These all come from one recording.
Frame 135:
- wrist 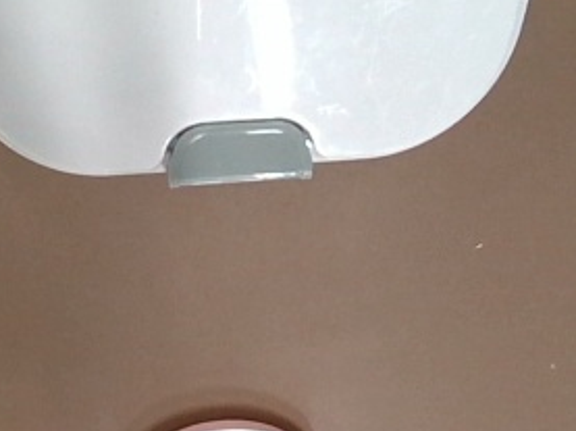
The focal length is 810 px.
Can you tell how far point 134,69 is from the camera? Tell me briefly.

32.5 cm, roughly.

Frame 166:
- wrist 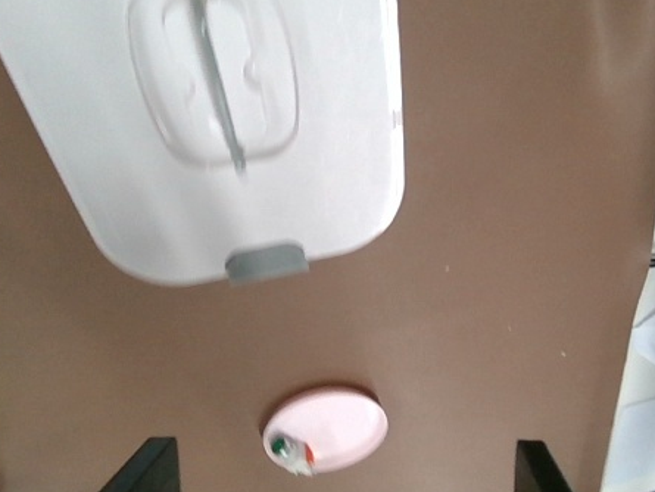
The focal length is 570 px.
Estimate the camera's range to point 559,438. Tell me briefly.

The camera is 98.9 cm from point 559,438.

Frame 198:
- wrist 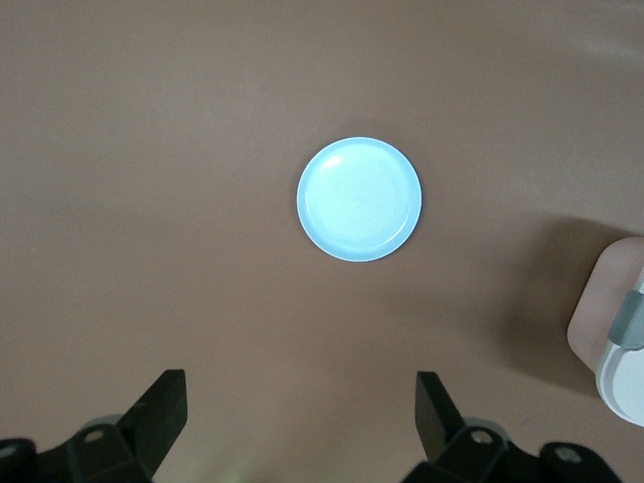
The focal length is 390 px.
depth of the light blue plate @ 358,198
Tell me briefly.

The light blue plate @ 358,198 sits about 59.5 cm away.

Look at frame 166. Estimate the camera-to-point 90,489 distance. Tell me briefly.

Estimated at 85.5 cm.

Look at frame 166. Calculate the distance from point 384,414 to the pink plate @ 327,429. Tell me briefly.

8.8 cm or so.

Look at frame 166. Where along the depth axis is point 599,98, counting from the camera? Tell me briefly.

I'd estimate 58.7 cm.

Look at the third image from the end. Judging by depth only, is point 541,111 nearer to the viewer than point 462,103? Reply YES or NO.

NO

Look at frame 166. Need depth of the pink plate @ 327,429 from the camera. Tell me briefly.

Approximately 83.3 cm.

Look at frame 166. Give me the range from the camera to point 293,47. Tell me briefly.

Maybe 36.5 cm.

